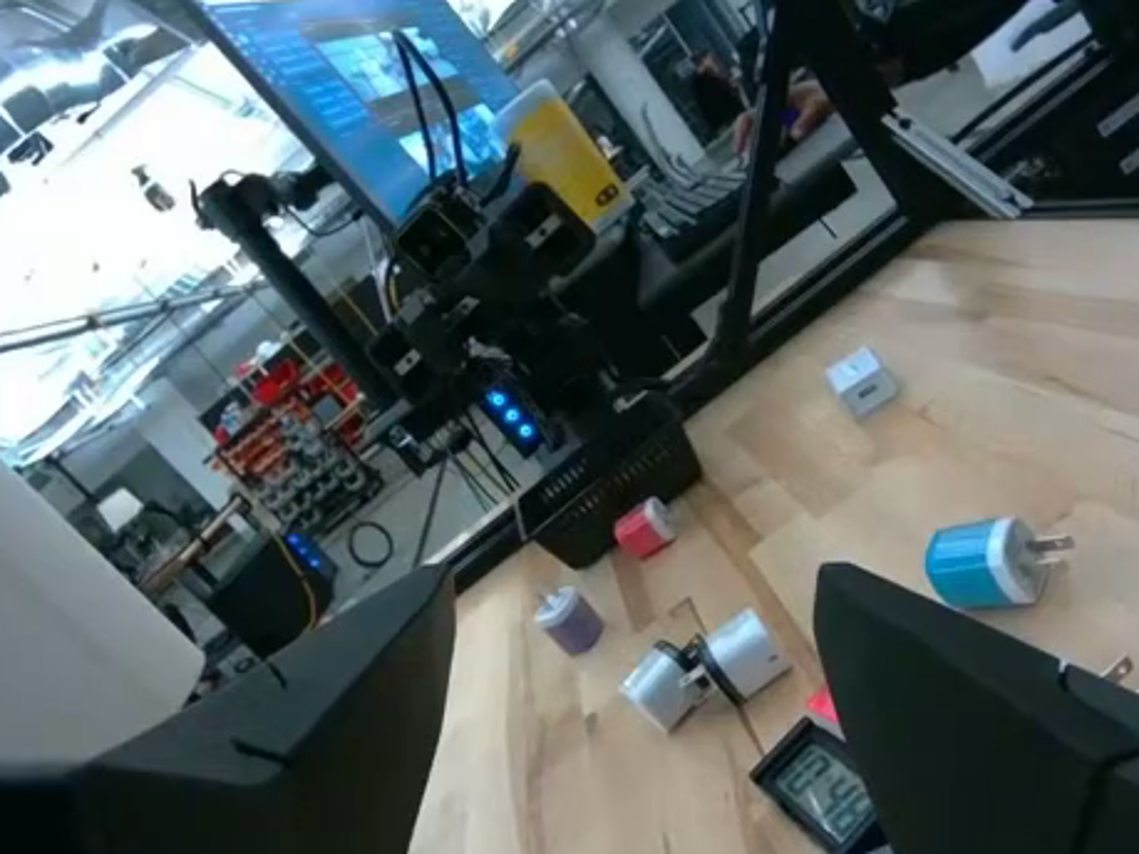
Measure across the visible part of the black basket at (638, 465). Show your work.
Physical size ≈ 14.1 cm
Edge pixels: (538, 542), (682, 428)
Apparent size = √((682 − 538)² + (542 − 428)²) = 184 px
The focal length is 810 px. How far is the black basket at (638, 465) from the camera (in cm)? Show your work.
Distance from the camera = focal length × physical size ÷ apparent size = 810 × 14.1 ÷ 184 = 62.1 cm
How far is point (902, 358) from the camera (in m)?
0.56
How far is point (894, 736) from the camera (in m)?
0.09
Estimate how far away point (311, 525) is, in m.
4.19
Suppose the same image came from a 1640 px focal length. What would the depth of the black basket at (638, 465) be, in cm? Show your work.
Distance from the camera = focal length × physical size ÷ apparent size = 1640 × 14.1 ÷ 184 = 125.7 cm
